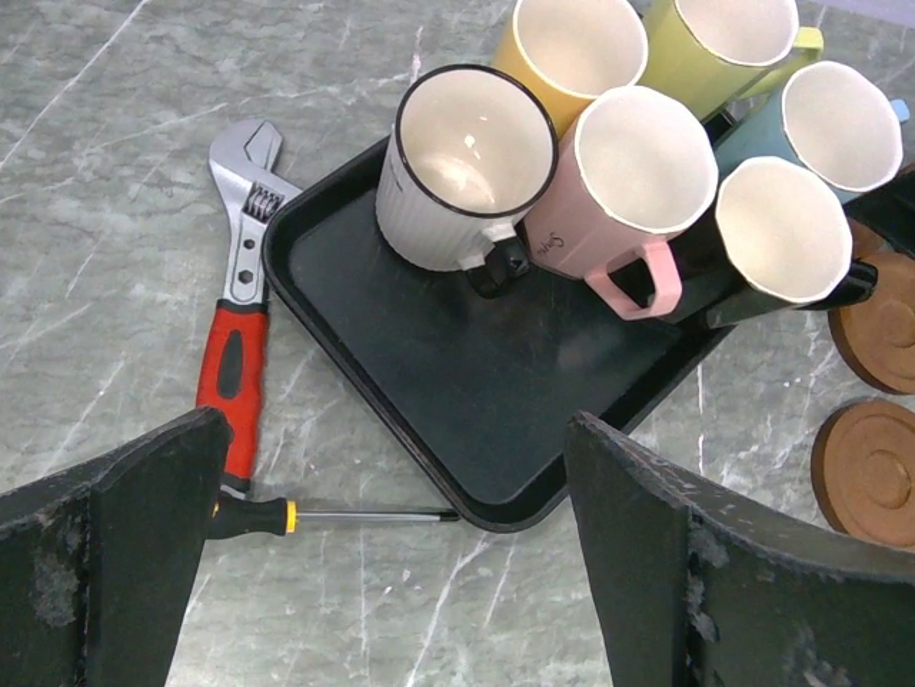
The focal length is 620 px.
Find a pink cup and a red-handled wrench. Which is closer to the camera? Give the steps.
Pink cup: at (631, 192), depth ~ 33.3 cm
Red-handled wrench: at (243, 150), depth ~ 38.4 cm
Depths: 33.3 < 38.4
Answer: pink cup
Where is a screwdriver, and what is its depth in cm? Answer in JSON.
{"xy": [273, 515], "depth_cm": 33.2}
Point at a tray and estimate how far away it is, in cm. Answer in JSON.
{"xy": [475, 371], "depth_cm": 39.4}
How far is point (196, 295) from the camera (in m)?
0.37
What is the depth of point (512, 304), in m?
0.41
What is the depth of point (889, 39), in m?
0.54
